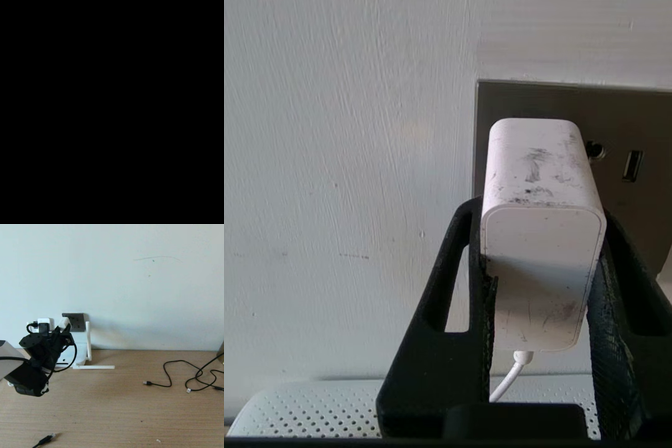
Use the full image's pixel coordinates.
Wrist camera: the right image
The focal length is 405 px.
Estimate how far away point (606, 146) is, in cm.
14.5
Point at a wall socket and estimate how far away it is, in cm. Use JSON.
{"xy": [646, 144], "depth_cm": 14.6}
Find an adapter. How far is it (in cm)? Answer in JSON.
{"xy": [543, 231], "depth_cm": 9.8}
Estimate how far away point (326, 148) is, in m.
0.152
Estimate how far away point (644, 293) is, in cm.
9.2
